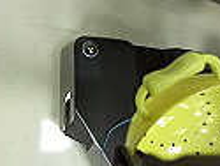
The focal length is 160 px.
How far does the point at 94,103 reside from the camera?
0.474 m

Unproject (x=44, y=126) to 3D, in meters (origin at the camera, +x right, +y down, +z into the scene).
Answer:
(-0.292, 0.194, 0.694)

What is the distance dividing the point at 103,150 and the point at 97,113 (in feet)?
0.337

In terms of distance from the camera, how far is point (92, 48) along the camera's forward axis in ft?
1.712

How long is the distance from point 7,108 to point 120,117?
0.495 meters

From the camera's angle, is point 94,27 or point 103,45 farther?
point 94,27

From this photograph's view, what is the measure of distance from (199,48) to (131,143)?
1254mm

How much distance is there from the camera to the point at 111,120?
476 mm

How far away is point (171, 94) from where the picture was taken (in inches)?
5.79

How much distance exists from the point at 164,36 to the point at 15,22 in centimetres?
88.5

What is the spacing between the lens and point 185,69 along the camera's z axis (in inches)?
5.52

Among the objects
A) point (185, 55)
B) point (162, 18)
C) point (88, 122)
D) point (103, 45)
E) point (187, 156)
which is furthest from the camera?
point (162, 18)

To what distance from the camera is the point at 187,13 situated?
1216 mm

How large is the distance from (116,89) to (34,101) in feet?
1.332

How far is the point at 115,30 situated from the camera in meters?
0.938

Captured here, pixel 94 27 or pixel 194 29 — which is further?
pixel 194 29

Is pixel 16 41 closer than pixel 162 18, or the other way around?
pixel 16 41

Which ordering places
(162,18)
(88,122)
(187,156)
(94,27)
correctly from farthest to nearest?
(162,18), (94,27), (88,122), (187,156)

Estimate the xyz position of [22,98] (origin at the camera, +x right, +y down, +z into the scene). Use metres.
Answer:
(-0.389, 0.066, 0.675)

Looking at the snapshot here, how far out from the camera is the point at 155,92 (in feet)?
0.486

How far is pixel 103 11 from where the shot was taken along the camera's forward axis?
0.925 m

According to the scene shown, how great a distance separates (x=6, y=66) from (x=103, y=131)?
1.759 ft

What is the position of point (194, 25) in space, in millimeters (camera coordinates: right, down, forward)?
(614, -419, 1223)
